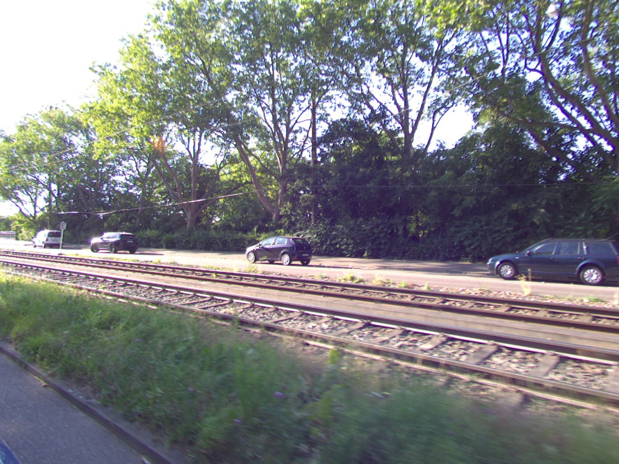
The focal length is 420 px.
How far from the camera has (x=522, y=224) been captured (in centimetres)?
2033

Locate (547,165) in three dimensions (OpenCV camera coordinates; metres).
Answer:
(11.71, -3.15, 20.46)

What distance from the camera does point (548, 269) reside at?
13.9m

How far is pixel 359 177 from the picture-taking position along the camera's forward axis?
23527mm

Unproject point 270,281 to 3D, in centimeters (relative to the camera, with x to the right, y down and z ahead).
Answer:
(-113, 142, 1236)

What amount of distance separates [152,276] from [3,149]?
57424 mm

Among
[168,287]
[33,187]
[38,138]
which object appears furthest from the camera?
[33,187]

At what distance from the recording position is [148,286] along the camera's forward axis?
36.3 ft

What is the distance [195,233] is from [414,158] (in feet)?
66.4

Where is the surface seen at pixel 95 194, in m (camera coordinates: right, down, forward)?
(-26.13, -4.46, 52.02)

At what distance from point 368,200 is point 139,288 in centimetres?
1638

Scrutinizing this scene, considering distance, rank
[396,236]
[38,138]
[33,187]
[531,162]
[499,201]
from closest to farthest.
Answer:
[531,162]
[499,201]
[396,236]
[38,138]
[33,187]

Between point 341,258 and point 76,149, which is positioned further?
point 76,149

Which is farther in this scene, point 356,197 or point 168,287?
point 356,197

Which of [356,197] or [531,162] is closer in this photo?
[531,162]

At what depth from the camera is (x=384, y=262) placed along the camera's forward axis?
23.0 metres

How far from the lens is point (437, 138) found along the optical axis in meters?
32.9

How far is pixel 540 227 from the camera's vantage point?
67.5 feet

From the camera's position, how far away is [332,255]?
88.1ft

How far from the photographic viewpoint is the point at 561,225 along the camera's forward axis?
18.8 meters

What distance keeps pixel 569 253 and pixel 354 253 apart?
13180 mm

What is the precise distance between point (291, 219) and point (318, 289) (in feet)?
67.5

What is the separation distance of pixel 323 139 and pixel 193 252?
15.4 meters
